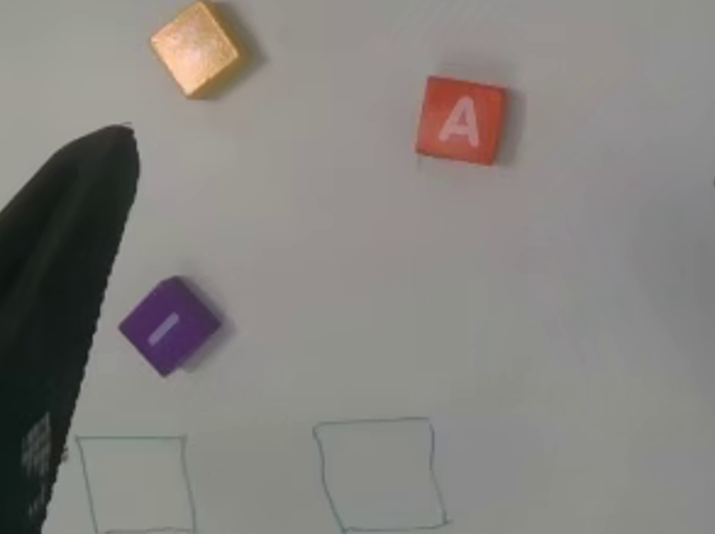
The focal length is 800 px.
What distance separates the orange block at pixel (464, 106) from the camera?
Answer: 30.0cm.
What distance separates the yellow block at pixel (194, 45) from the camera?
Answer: 31.7cm.
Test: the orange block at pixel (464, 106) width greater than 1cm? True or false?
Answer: True.
